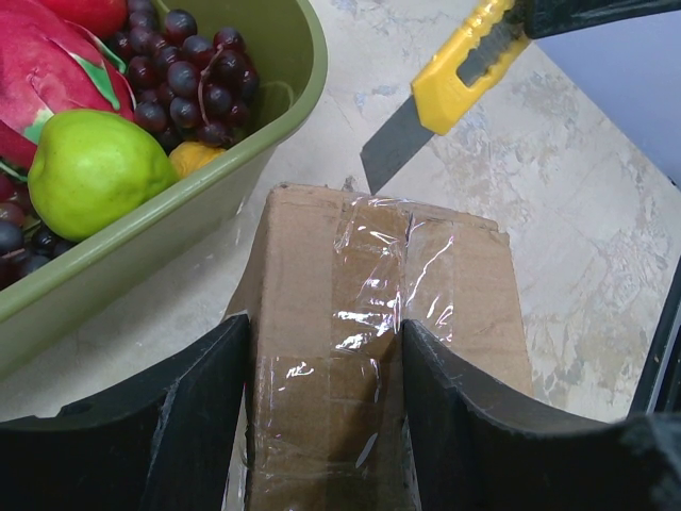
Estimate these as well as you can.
Taking min over x of the image's centre point and the yellow utility knife at pixel [476, 58], which would be picked, the centre or the object?
Answer: The centre.
To bring the yellow utility knife at pixel [476, 58] within the gripper's grasp, should the gripper travel toward the camera image's left side?
Answer: No.
